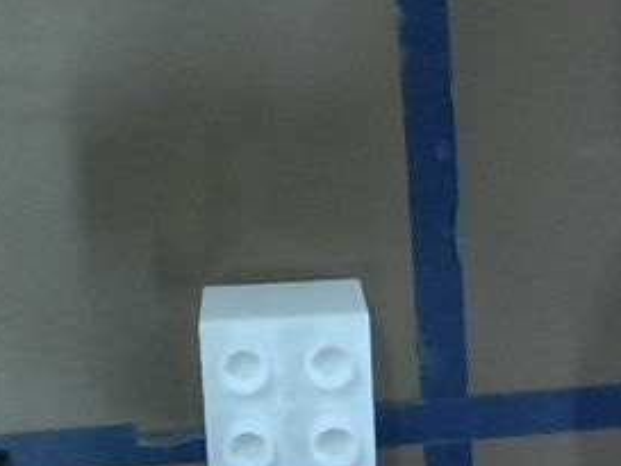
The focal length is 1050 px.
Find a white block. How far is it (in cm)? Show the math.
Position in the image: (283, 344)
Endpoints: (204, 384), (372, 375)
Apparent size = √((372 - 204)² + (384 - 375)²) = 168 px
Physical size ≈ 3.2 cm
Depth = focal length × physical size / apparent size = 1050 × 3.2 / 168 = 20.0 cm
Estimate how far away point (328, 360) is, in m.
0.20
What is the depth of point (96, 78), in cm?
20.6
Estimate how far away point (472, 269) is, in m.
0.21
